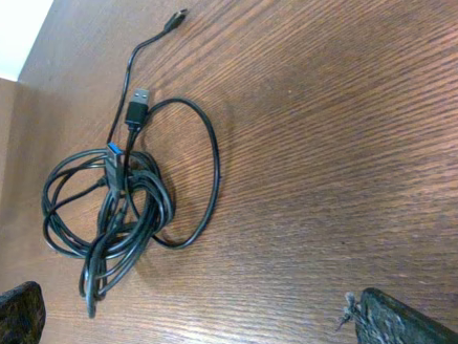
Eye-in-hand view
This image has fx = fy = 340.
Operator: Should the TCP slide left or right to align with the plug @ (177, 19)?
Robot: Left
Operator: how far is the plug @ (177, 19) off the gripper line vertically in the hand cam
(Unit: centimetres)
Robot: 7.3 centimetres up
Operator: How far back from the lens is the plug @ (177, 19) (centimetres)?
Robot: Around 25.6 centimetres
